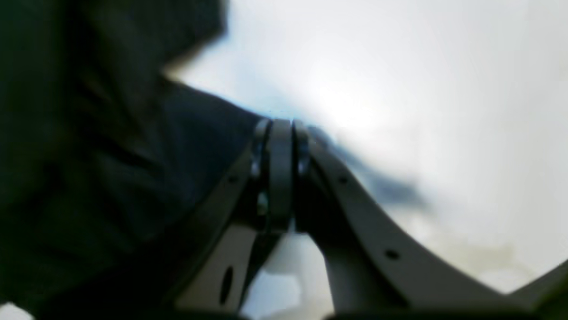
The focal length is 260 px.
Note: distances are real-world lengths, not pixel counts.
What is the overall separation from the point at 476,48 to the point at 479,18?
1.3 centimetres

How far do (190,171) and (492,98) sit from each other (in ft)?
0.516

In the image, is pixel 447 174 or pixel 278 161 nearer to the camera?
pixel 278 161

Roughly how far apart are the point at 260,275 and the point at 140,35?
0.462 ft

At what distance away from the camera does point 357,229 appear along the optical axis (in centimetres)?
6.3

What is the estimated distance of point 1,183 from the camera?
137 mm

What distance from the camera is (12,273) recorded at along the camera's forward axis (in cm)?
15.3

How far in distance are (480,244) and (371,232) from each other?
0.402ft

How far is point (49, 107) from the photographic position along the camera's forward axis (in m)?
0.128

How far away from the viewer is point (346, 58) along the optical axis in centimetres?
12.9

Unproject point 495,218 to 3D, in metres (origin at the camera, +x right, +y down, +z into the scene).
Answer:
(0.115, 0.032, 0.139)

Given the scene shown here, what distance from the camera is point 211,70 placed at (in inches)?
5.21

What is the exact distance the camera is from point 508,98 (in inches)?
5.04

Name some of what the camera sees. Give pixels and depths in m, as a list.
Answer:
- t-shirt [101,180]: 0.137 m

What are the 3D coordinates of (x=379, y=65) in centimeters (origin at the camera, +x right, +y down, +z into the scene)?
(4.7, -4.7, 12.9)

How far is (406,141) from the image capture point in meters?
0.135

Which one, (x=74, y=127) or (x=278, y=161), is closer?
(x=278, y=161)
